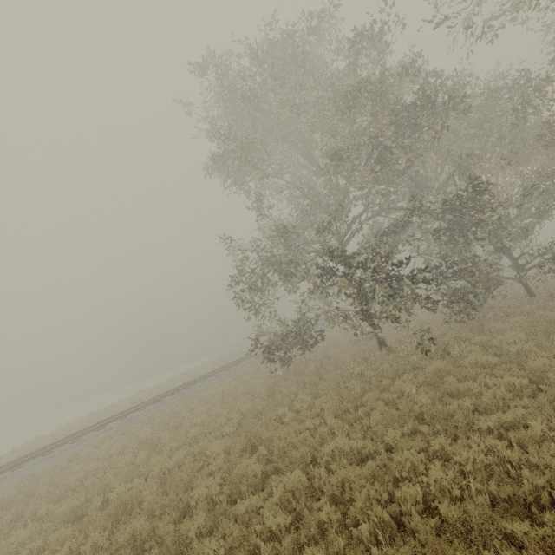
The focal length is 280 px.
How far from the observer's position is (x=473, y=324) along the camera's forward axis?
13.6 m

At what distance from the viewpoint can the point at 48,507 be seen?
8.62 meters

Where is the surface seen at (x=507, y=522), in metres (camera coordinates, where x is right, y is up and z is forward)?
(3.05, -3.25, 3.68)

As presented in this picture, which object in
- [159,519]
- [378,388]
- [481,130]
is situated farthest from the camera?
[481,130]

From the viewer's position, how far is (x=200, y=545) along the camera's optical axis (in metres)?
5.00

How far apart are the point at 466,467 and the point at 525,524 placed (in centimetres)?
101

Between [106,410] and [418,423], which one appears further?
[106,410]

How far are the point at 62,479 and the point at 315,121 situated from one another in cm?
1886

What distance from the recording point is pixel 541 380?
7.06 m

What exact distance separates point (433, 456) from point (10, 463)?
20.7 metres

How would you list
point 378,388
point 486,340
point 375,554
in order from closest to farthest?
point 375,554 → point 378,388 → point 486,340

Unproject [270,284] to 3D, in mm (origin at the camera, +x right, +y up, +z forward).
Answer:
(-382, -382, 14391)

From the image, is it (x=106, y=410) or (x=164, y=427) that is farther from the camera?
(x=106, y=410)

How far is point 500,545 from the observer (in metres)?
3.78

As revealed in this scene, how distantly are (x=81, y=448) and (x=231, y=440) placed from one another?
1079 cm

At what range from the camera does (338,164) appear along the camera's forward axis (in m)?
10.9

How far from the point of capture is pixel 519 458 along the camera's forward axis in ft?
15.9

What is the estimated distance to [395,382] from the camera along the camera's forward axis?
32.5 ft

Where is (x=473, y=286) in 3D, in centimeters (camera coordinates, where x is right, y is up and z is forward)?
(894, -41, 1263)

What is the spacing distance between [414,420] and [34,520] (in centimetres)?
1201

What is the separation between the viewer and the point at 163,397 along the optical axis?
19.9 meters
